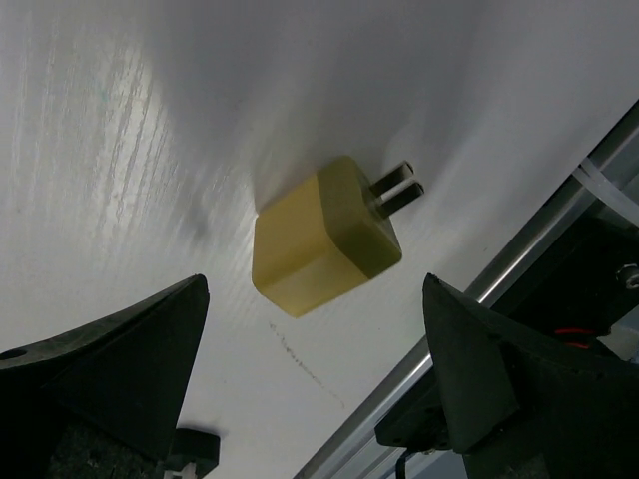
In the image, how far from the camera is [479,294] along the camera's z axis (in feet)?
0.65

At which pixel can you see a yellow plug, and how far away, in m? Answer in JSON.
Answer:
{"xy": [324, 235], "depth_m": 0.115}

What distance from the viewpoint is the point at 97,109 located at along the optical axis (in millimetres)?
123

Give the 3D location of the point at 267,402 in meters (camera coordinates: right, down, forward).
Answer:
(-0.037, 0.101, 0.238)

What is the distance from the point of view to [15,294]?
0.16 metres

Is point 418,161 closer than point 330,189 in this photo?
No

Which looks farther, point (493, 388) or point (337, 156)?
point (337, 156)

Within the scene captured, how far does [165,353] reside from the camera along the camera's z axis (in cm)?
11.3

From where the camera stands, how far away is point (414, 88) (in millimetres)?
133

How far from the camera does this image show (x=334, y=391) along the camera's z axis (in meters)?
0.24

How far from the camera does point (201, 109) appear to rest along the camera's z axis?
0.13 m

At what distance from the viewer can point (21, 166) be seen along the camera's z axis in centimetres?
13.0

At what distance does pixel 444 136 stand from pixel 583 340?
0.16 meters

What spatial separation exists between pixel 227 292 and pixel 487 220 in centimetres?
12.1

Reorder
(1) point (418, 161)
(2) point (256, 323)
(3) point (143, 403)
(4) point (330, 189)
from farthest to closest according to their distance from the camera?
(2) point (256, 323)
(1) point (418, 161)
(4) point (330, 189)
(3) point (143, 403)

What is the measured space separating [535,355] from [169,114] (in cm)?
12.3

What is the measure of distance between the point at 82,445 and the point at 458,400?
91mm

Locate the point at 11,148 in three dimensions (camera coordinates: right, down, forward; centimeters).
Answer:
(-10.3, -2.9, 12.6)
